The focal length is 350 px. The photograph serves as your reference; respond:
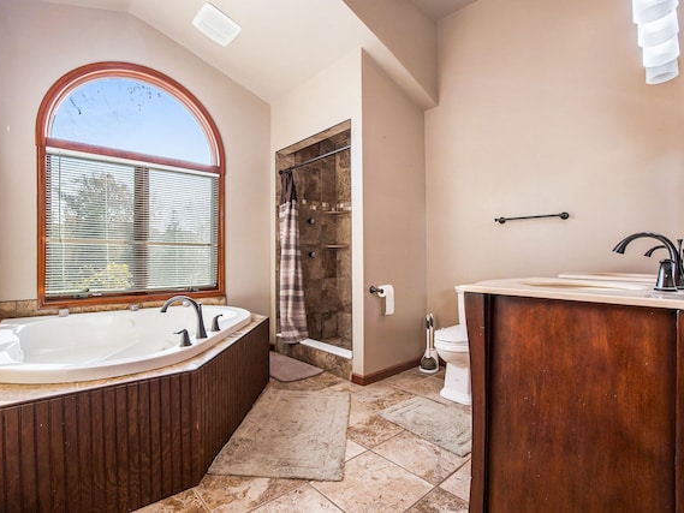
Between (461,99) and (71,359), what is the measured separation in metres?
3.54

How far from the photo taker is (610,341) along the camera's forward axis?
0.90 m

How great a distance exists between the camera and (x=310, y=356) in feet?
10.3

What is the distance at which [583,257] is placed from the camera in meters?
2.39

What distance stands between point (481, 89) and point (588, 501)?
2843 millimetres

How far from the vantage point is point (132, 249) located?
290cm

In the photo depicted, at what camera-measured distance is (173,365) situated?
157 centimetres

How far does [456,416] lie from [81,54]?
12.2 ft

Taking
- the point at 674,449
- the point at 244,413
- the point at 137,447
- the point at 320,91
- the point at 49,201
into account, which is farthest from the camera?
the point at 320,91

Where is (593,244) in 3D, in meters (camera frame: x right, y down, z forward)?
(1.64, -0.08, 2.34)

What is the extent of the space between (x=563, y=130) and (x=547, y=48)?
624mm

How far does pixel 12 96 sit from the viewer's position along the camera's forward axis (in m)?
2.40

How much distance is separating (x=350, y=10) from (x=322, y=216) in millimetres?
2038

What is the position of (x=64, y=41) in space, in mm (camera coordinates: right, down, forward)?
(-2063, -1597, 2604)

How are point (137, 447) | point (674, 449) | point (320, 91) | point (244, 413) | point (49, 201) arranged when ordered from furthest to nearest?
point (320, 91) > point (49, 201) > point (244, 413) > point (137, 447) > point (674, 449)

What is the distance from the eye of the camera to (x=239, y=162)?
345 centimetres

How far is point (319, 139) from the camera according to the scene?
3.20 m

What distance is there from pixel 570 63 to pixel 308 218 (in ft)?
8.35

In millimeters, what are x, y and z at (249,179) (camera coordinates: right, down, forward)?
(-923, -765, 3514)

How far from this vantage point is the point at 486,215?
286 cm

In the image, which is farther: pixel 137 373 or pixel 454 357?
pixel 454 357

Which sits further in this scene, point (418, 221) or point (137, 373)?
point (418, 221)

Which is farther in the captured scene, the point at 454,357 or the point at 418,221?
the point at 418,221
